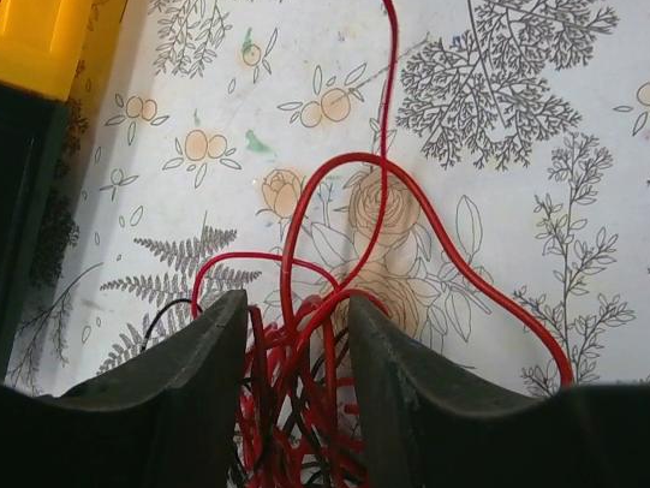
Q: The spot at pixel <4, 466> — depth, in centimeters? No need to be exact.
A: I'd say 3 cm.
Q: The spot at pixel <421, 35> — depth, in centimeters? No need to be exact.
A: I'd say 17 cm.
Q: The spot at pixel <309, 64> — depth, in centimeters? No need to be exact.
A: I'd say 18 cm.
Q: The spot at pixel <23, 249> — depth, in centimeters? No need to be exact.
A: I'd say 18 cm.
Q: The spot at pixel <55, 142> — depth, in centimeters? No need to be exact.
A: I'd say 18 cm.
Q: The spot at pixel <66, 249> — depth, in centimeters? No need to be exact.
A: I'd say 21 cm.
